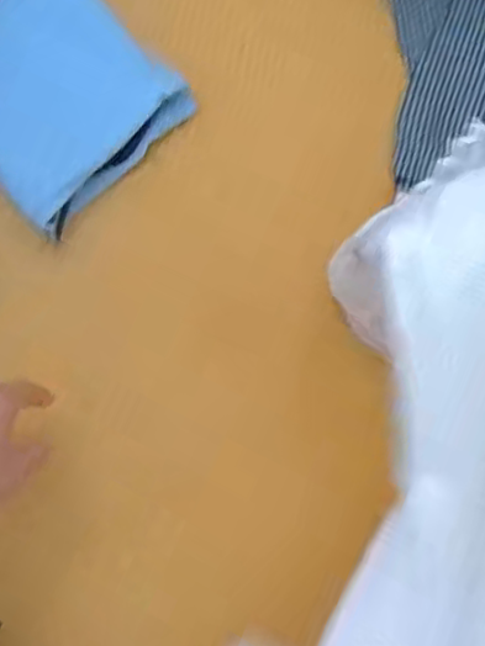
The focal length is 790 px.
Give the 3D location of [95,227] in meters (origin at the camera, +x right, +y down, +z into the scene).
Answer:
(-0.126, -0.082, 0.665)

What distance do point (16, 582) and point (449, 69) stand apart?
0.58 metres

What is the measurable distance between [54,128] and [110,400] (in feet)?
0.77

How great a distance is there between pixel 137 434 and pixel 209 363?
0.257ft

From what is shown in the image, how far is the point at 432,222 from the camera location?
517 mm

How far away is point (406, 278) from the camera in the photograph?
0.52m

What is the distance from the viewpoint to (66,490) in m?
0.64

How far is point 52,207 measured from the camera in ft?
2.15

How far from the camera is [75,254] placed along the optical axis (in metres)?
0.66

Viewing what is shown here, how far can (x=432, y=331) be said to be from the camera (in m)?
0.52

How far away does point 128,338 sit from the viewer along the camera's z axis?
63.6 centimetres

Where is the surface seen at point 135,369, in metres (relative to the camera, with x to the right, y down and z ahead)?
(-0.086, 0.035, 0.635)

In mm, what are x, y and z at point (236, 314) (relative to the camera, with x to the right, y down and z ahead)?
(-6, -8, 644)

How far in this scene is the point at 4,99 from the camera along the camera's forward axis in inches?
25.96

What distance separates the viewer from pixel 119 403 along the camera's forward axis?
2.076ft
